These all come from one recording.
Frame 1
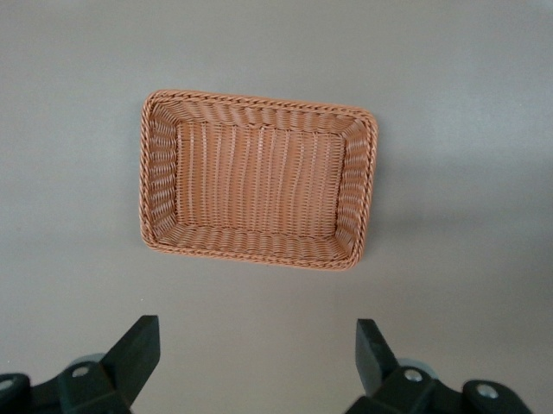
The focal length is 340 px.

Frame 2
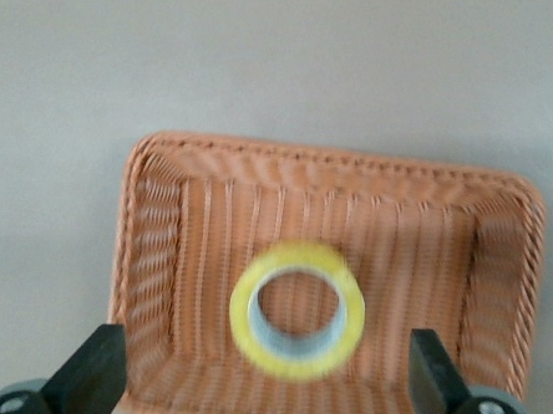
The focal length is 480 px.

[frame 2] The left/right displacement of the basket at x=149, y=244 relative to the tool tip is 12 centimeters left.
